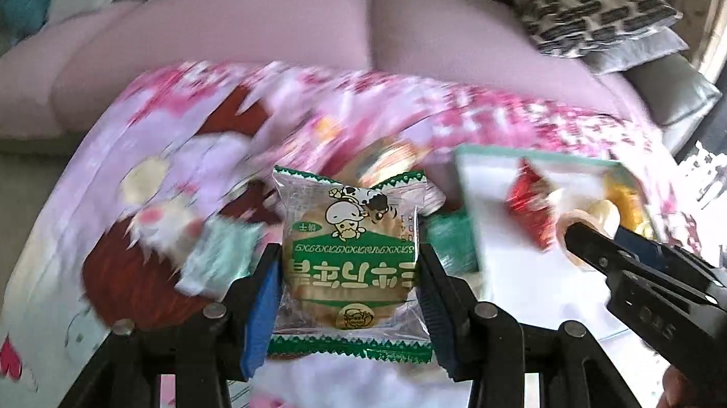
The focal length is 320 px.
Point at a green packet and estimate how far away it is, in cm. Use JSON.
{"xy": [348, 240], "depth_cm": 10.8}
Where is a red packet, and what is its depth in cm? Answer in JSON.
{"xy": [528, 201], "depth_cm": 26.4}
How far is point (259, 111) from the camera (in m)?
0.369
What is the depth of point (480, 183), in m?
0.326
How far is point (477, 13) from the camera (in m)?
0.673
